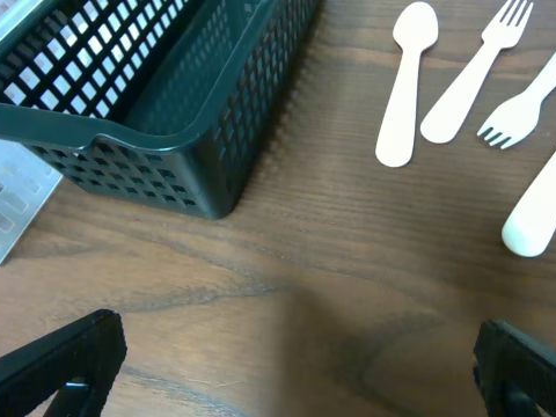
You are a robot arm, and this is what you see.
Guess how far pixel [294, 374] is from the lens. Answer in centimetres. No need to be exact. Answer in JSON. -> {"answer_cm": 18}
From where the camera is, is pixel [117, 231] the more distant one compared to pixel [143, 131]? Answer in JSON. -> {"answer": false}
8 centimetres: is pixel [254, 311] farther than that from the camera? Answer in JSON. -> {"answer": true}
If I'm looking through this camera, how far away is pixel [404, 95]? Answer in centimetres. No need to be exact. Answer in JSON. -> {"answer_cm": 26}
